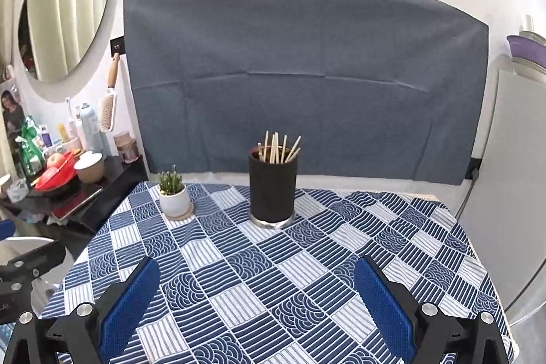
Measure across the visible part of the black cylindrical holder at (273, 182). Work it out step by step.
Actual size ≈ 9.7 cm
Opposite edges: (250, 187), (294, 190)
Size in pixels = √((294 - 250)² + (190 - 187)²) = 44 px
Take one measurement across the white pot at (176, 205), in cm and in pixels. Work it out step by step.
Actual size ≈ 7.5 cm
Opposite edges: (161, 207), (190, 199)
Size in pixels = √((190 - 161)² + (207 - 199)²) = 30 px
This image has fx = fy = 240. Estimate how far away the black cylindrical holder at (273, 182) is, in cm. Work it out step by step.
Distance from the camera = focal length × actual size / size in pixels = 240 × 9.7 / 44 = 52.9 cm
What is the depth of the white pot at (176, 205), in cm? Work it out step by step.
Distance from the camera = focal length × actual size / size in pixels = 240 × 7.5 / 30 = 60.0 cm
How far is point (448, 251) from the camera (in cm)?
43.3
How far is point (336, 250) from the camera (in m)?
0.484
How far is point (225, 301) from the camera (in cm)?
39.1
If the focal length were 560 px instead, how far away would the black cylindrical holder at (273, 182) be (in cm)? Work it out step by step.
Distance from the camera = focal length × actual size / size in pixels = 560 × 9.7 / 44 = 123.5 cm
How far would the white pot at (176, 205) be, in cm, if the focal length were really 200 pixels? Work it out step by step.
Distance from the camera = focal length × actual size / size in pixels = 200 × 7.5 / 30 = 50.0 cm
